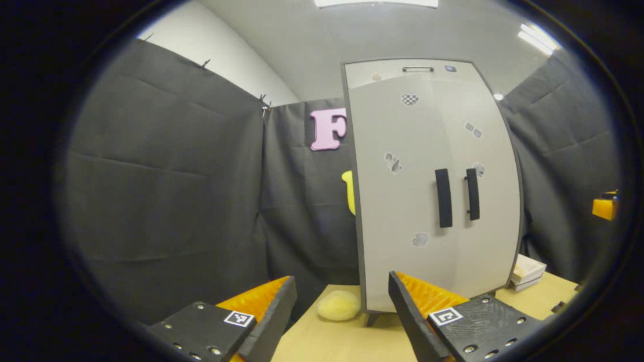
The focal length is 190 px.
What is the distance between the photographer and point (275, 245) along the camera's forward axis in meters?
0.780

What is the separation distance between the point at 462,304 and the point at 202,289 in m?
0.805

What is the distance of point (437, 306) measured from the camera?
0.220 feet

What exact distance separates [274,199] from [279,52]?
193.2 cm

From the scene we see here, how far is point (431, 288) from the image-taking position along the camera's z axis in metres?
0.091

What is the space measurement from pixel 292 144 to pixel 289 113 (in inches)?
7.31

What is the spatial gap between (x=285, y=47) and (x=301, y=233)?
6.874ft

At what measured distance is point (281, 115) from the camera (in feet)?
2.757

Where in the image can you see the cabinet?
[434, 180]

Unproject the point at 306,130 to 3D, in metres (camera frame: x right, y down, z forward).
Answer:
(-0.071, -0.255, 0.794)

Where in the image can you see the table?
(341, 348)

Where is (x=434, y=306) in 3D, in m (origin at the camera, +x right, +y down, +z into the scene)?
(0.062, 0.083, 0.068)

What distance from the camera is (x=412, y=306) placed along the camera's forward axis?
2.96 inches

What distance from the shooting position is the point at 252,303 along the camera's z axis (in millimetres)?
86

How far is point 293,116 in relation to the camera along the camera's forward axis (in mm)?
820

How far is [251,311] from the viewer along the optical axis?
76 mm
